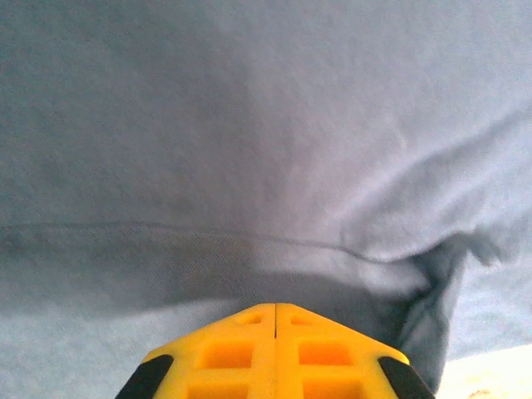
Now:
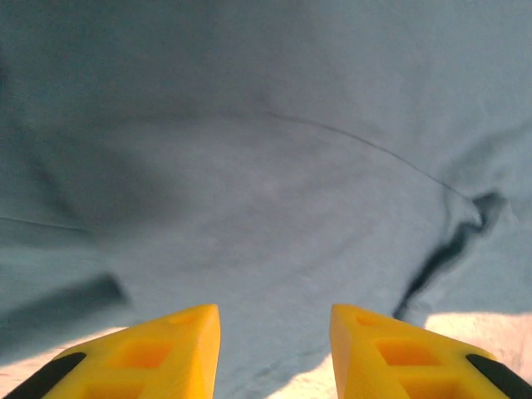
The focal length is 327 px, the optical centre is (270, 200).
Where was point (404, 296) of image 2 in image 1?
hidden
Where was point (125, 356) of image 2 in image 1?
on the gripper
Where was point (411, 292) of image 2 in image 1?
hidden
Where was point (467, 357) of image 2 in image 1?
on the gripper
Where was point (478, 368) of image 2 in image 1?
on the gripper
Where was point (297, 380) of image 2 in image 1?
out of view
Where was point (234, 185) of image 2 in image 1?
out of view
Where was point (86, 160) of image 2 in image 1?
out of view
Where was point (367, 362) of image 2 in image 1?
on the gripper
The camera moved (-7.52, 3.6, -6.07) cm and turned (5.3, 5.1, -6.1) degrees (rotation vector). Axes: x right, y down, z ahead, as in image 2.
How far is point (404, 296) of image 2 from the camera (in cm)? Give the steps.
In image 1: hidden, so can't triangulate
Depth by eye ~ 22.7 cm
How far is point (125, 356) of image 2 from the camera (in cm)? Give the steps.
In image 1: it moves with the camera, so can't triangulate
Depth by eye ~ 6.8 cm
